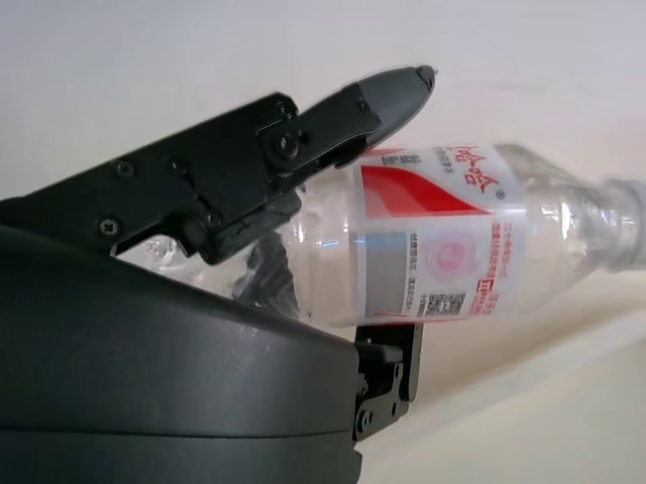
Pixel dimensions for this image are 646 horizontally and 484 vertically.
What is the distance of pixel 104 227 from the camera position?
0.07m

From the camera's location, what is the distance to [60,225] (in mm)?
66

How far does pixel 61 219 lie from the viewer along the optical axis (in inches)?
2.61

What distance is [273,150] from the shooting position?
8.3cm

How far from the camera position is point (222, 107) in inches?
11.03
